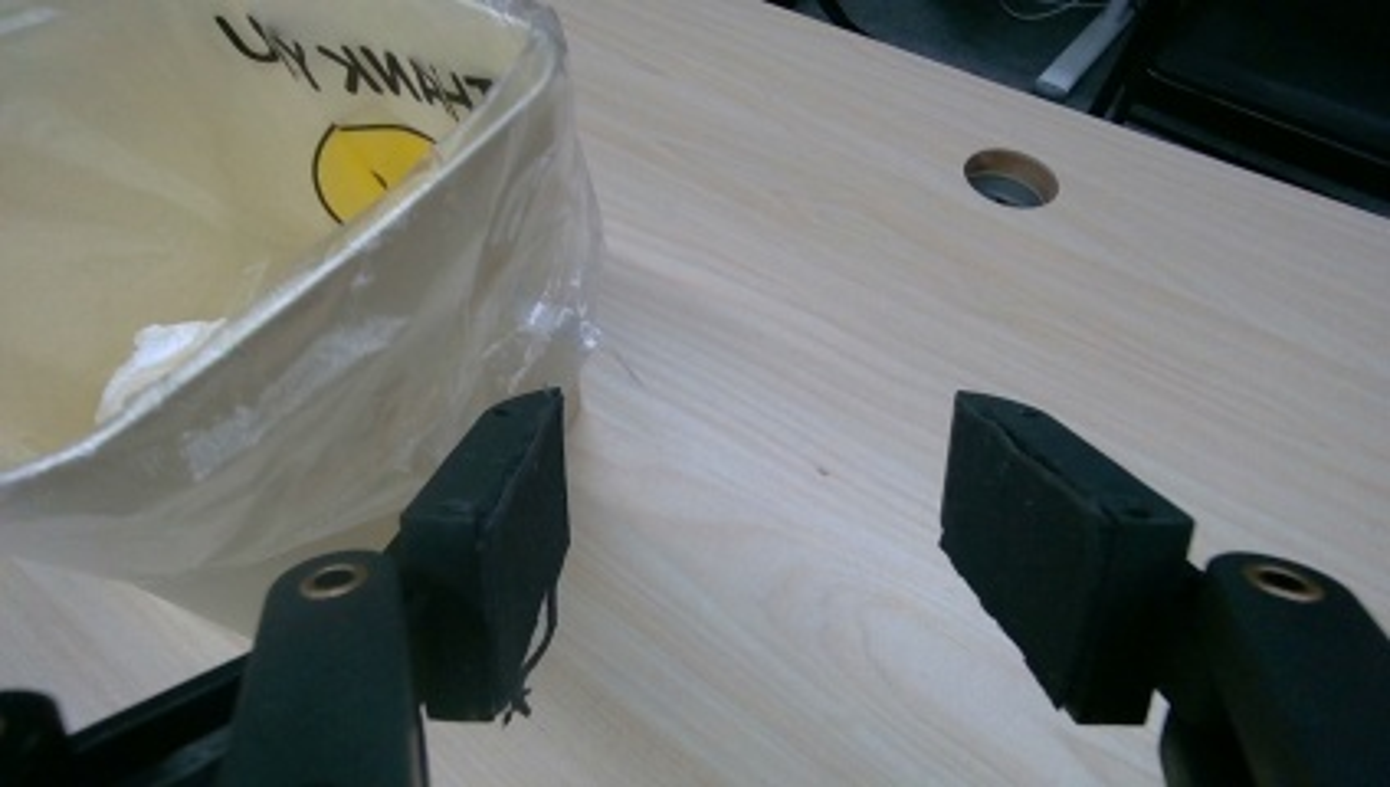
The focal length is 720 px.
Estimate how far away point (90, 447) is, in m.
0.11
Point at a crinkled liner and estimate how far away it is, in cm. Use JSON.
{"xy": [277, 447], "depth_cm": 13.5}
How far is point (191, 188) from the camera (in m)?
0.26
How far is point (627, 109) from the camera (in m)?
0.41
